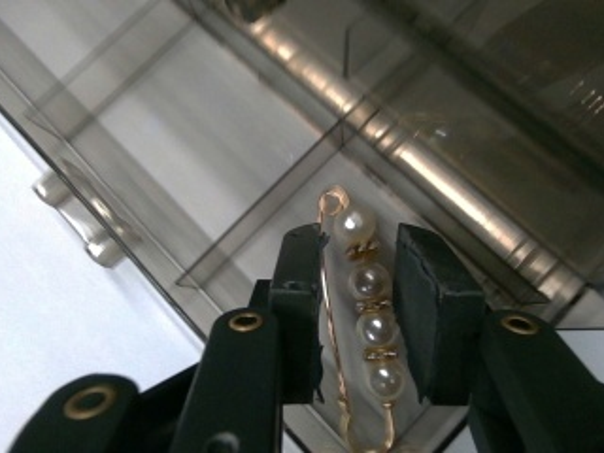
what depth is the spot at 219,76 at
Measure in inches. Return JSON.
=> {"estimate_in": 5.7}
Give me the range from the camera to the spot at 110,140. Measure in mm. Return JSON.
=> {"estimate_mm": 142}
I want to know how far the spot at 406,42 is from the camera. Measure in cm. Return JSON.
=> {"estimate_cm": 7.2}
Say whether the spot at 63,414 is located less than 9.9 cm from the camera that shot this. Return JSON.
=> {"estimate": true}
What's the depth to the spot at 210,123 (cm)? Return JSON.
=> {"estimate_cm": 14.0}
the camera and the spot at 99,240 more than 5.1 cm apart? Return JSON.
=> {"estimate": true}
